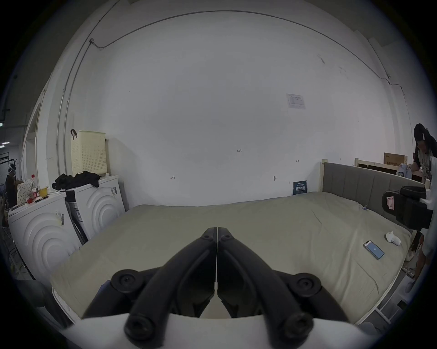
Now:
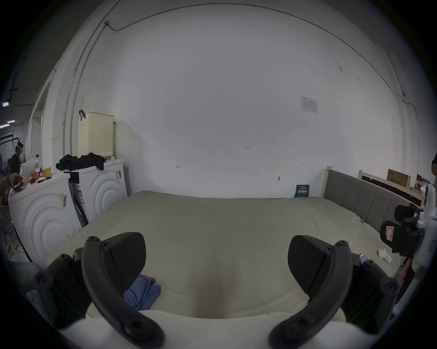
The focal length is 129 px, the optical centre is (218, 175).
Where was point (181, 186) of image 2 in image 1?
[178, 197]
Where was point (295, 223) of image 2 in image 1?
[296, 220]
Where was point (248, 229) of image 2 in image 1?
[249, 233]
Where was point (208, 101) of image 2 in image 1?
[195, 110]
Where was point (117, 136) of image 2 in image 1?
[110, 153]
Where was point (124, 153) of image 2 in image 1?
[118, 169]
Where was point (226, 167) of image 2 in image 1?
[220, 173]
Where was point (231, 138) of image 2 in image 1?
[222, 144]
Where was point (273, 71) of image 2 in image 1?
[256, 73]
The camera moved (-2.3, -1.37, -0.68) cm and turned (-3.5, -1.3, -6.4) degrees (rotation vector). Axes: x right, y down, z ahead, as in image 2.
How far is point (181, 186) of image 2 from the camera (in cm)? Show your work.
In image 1: (178, 197)
Lens distortion: small
Without the rotation = (178, 197) rotated by (3.5, 1.3, 6.4) degrees = (180, 185)
Shift in x = 180 − 181 = -1 px, too small to triangulate
Depth ≈ 122.2 cm
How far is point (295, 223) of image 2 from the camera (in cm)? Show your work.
In image 1: (296, 220)
Lens distortion: too large to triangulate
Depth ≈ 70.7 cm
